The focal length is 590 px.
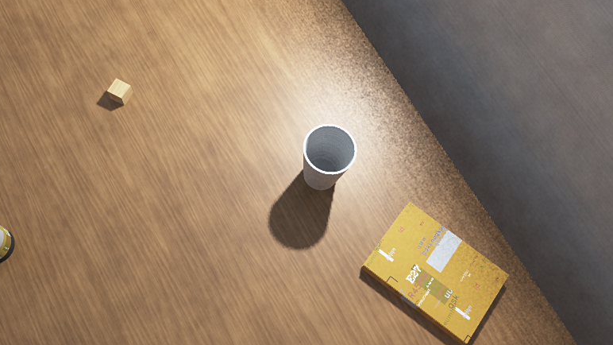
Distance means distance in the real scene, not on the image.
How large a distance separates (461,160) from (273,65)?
430mm

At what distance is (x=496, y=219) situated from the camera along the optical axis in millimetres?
1145

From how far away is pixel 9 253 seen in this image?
83.2 centimetres

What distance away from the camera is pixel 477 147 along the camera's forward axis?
1.087 meters

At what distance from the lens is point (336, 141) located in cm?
87.5

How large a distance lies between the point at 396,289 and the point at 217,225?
0.925ft

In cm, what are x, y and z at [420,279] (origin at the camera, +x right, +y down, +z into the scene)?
(16.8, 15.8, 87.0)

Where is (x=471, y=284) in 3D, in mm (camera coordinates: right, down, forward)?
(245, 166, 876)

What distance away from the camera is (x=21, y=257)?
2.756ft

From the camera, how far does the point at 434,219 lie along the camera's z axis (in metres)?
0.925

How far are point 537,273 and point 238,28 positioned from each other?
2.326 ft

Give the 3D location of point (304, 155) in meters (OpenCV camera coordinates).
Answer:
(-0.003, -0.024, 0.823)

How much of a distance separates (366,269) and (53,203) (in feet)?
1.544

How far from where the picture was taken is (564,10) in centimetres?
75.5

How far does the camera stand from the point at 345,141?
0.860m

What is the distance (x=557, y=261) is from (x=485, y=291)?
0.232 meters

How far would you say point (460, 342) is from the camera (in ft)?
2.814

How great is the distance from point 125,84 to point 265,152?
0.240 metres
